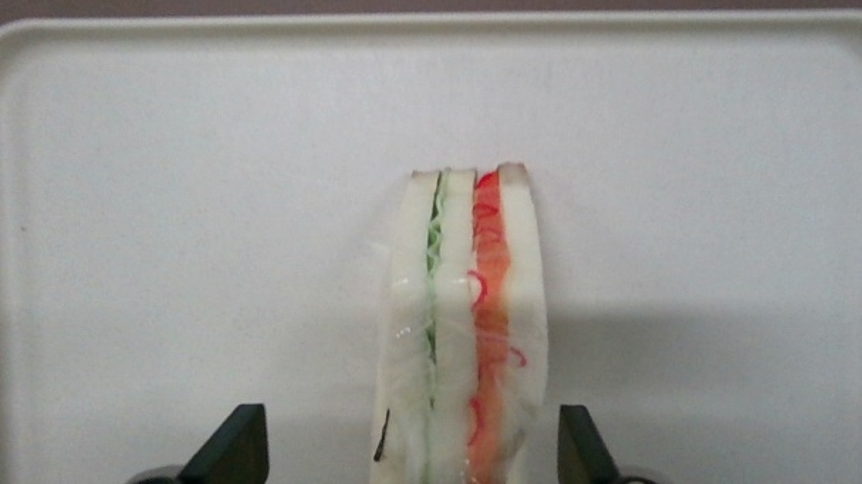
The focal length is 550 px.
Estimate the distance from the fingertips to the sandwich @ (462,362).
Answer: 0.021 metres
